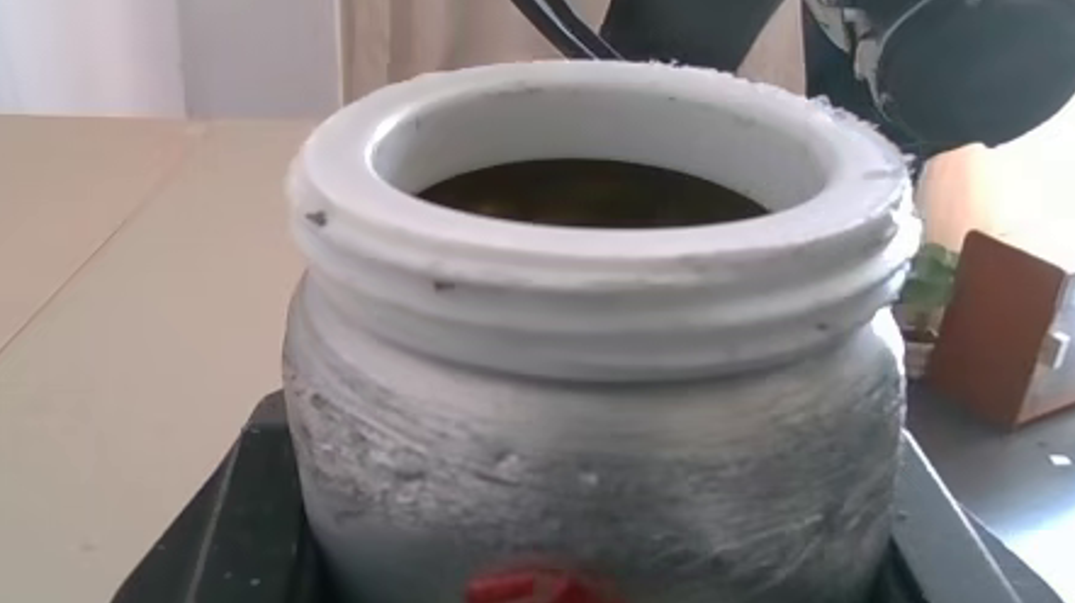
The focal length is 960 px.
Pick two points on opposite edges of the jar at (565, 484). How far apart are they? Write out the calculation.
Real size: about 3.9 cm
Edge pixels: (303, 480), (891, 489)
Size in the image = sqrt((891 - 303)^2 + (489 - 480)^2) = 588 px
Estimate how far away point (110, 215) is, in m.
0.526
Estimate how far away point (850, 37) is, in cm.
28.2
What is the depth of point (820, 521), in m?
0.058
